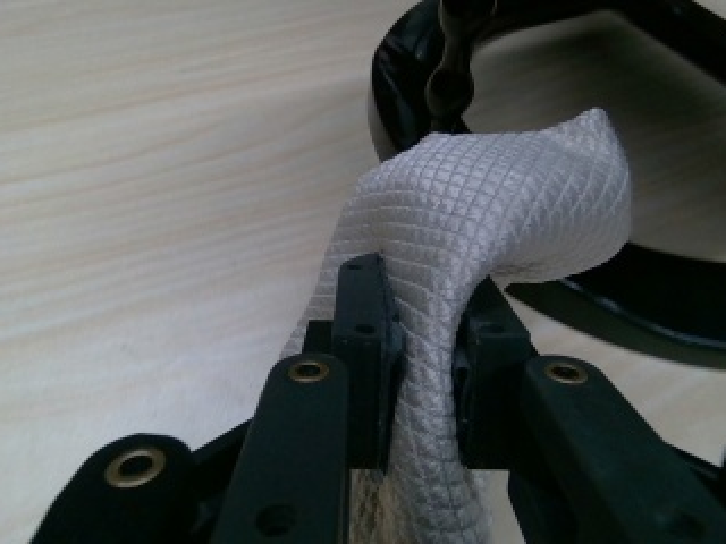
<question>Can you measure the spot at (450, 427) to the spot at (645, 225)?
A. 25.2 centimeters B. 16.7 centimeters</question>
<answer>B</answer>
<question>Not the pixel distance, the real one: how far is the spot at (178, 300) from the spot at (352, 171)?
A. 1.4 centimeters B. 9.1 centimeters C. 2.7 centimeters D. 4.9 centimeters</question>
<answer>B</answer>
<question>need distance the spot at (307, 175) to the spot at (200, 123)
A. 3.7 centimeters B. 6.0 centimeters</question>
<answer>B</answer>
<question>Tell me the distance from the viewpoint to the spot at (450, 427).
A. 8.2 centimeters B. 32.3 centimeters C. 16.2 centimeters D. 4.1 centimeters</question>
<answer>A</answer>
